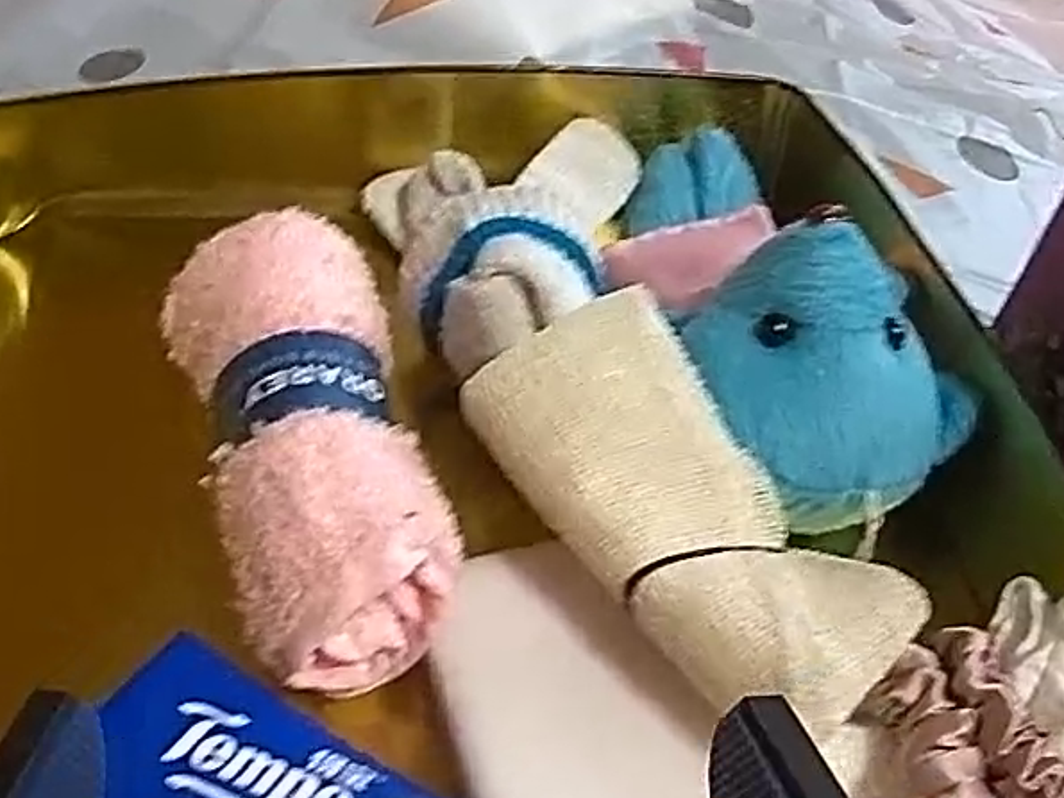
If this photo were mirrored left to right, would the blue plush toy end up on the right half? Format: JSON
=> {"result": "no"}
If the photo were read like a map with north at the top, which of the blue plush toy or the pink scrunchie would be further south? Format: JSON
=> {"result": "the pink scrunchie"}
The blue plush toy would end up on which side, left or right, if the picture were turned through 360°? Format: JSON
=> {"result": "right"}
